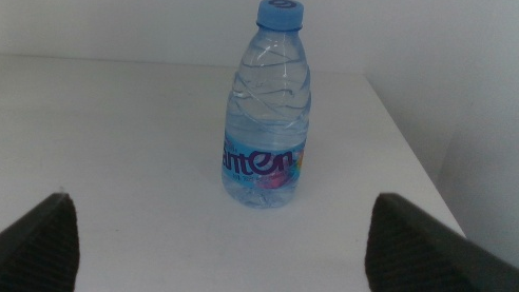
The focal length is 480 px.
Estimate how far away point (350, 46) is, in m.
0.632
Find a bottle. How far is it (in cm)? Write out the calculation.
Position in the image: (269, 97)
Opposite edges: (228, 98), (309, 107)
Size in the image = sqrt((309 - 228)^2 + (107 - 98)^2) = 81 px
Physical size: about 6.3 cm
Distance = focal length * physical size / size in the image = 480 * 6.3 / 81 = 37.3 cm
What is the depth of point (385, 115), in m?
0.561
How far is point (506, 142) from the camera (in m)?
0.551
